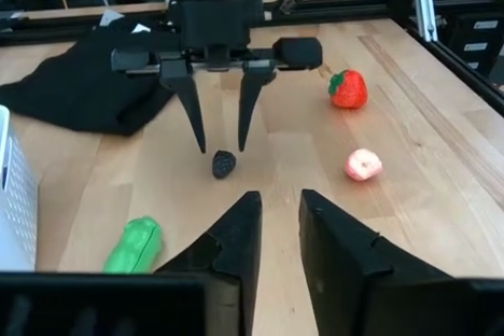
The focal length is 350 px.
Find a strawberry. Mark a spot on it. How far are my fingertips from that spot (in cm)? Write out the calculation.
Where the fingertips would meet: at (282, 206), depth ~ 11.0 cm
Strawberry: at (348, 93), depth ~ 40.6 cm
Ahead = object depth - fingertip depth = 40.6 - 11.0 = 29.6 cm
Right of the fingertips ~ 10.5 cm
Down from the fingertips ~ -8.0 cm
Total distance = sqrt(ahead**2 + right**2 + down**2) = sqrt(29.6**2 + 10.5**2 + (-8.0)**2) = 32.4 cm
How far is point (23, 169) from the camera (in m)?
0.297
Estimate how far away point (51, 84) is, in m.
0.461
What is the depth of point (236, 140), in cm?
38.7
